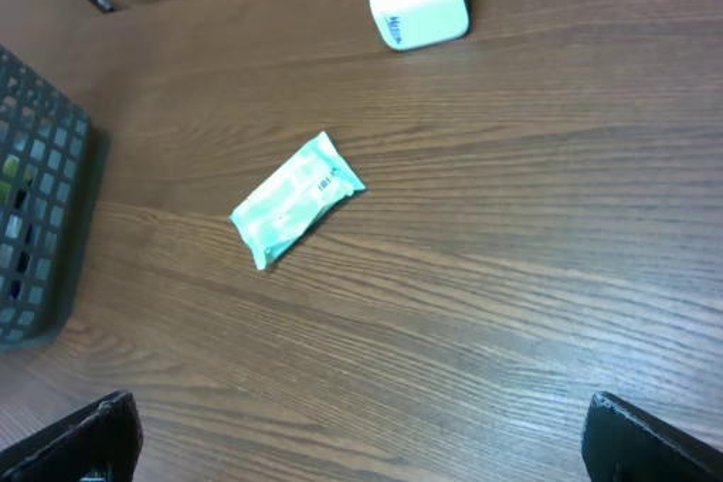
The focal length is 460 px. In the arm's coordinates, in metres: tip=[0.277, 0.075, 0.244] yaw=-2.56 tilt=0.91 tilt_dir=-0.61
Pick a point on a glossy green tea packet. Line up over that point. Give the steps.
Glossy green tea packet: pixel (314, 180)
Spot straight below the gripper: (523, 432)
Error right in the image ≈ -0.165 m
Error up in the image ≈ 0.228 m
Image right, in the arm's axes = (cos(yaw), sin(yaw)) = (cos(-2.56), sin(-2.56)) = (-0.836, -0.549)
Image up, in the arm's axes = (-sin(yaw), cos(yaw)) = (0.549, -0.836)
Move = error right × image right + error up × image up = -0.165 × (-0.836, -0.549) + 0.228 × (0.549, -0.836) = (0.263, -0.100) m
Goal = tip + move = (0.277, 0.075) + (0.263, -0.100) = (0.540, -0.025) m
Length of the move = √(0.263² + (-0.100)²) = 0.281 m
Lined up before moving (within 0.02 m)? 0.281 ≥ 0.02, so no
